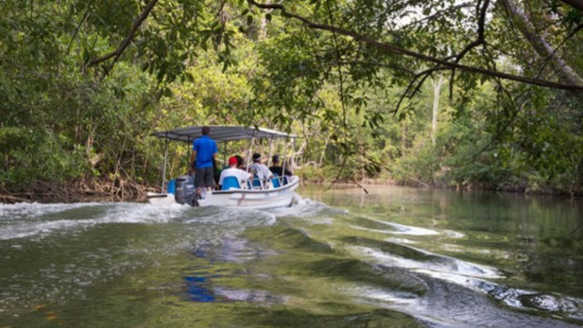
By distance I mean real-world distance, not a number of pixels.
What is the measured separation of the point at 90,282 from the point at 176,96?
17378mm

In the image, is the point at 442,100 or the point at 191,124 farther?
the point at 442,100

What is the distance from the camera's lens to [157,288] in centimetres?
727

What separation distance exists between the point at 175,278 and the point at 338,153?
247cm

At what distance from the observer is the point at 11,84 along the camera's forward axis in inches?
645

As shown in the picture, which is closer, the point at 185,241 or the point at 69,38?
the point at 69,38

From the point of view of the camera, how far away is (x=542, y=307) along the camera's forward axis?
7247mm

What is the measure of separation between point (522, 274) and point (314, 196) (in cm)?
1885

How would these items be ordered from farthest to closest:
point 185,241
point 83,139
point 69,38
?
point 83,139 > point 185,241 > point 69,38

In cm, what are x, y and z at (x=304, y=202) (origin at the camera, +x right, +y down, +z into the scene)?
(35, 107, 2126)

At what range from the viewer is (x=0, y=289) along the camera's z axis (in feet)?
22.8

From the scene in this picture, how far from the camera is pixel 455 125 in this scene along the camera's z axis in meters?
36.8

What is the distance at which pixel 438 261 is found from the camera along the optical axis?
9894 mm

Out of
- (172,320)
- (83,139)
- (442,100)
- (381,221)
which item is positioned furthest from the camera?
(442,100)

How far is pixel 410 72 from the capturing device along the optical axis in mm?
5647

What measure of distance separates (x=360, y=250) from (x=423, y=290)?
3273 mm

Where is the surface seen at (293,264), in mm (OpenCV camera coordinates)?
(17, 1201, 9230)

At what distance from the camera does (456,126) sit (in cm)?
3668

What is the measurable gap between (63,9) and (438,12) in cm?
673

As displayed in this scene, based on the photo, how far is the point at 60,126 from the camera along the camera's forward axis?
20543 mm

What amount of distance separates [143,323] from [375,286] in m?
2.87

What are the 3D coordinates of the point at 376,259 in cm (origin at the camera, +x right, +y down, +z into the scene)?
(108, 121, 993)

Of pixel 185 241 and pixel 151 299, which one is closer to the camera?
pixel 151 299
